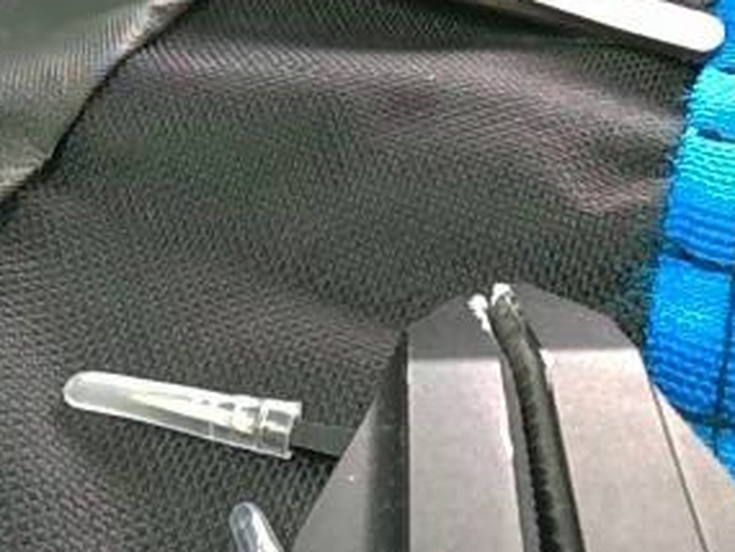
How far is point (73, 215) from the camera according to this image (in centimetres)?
12.4

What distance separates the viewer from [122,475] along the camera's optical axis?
103mm

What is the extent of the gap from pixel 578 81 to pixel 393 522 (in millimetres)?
84

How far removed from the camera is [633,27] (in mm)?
138

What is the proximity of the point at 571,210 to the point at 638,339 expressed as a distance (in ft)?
0.058

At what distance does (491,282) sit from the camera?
0.383ft

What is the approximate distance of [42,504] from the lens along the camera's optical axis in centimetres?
10.0

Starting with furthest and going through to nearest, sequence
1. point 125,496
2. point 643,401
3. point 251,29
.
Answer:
point 251,29 → point 125,496 → point 643,401

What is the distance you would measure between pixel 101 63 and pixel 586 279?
2.86 inches

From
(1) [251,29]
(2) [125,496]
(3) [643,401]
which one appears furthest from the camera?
(1) [251,29]

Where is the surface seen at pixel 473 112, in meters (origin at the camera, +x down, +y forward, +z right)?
(-0.020, 0.125, 0.013)

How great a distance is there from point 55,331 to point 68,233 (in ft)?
0.049

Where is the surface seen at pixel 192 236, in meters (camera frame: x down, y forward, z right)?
(-0.005, 0.123, -0.021)

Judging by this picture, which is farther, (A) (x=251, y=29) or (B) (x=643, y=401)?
(A) (x=251, y=29)

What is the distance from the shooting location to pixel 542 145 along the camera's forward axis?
12.0 centimetres

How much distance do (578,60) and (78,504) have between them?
87 mm

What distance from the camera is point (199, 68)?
5.38 inches

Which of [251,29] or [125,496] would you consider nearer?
[125,496]

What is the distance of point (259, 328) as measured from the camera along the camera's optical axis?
115 millimetres

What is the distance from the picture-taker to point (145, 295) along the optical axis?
0.118m

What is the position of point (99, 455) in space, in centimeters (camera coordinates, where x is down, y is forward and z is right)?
(1.8, 10.5, -2.8)

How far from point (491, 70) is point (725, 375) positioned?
0.180 feet

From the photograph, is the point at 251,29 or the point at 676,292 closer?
the point at 676,292
